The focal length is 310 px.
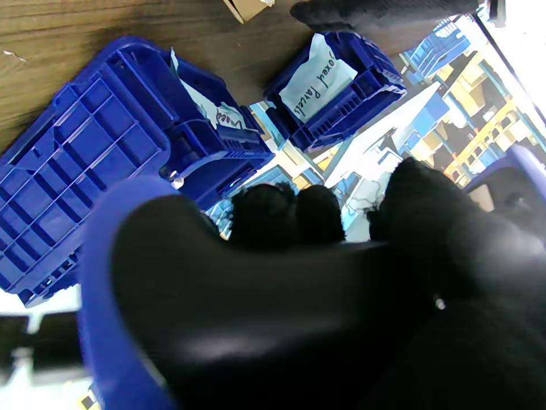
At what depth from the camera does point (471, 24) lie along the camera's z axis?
3.302 ft

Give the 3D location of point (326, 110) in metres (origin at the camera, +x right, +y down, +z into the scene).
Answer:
(0.095, -0.166, 0.534)

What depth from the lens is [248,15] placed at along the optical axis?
30.6cm

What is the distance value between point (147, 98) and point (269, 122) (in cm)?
37.6

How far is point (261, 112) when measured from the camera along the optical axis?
0.623m

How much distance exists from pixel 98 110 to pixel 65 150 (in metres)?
0.049

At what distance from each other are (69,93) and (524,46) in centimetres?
345.4

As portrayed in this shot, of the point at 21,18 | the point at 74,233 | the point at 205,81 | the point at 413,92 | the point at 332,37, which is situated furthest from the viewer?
the point at 413,92

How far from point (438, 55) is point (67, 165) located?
1154 mm

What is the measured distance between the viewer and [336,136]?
728 millimetres

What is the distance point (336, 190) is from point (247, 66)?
0.352m

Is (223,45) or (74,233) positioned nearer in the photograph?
(74,233)

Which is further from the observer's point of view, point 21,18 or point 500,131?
point 500,131

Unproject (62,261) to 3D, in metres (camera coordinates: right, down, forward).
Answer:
(-0.204, 0.055, 0.329)

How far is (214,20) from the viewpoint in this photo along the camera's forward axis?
361 millimetres

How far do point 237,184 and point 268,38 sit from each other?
0.219 metres

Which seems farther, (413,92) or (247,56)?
(413,92)

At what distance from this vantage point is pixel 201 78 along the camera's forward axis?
1.308 ft

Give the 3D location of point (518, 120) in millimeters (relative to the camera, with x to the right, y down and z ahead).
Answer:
(868, -300, 997)

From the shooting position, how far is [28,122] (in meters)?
0.337

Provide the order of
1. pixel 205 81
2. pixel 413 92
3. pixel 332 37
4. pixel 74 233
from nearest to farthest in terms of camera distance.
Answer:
pixel 74 233, pixel 205 81, pixel 332 37, pixel 413 92

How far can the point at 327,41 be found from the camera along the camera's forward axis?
1.655 ft

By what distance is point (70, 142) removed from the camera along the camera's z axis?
286mm
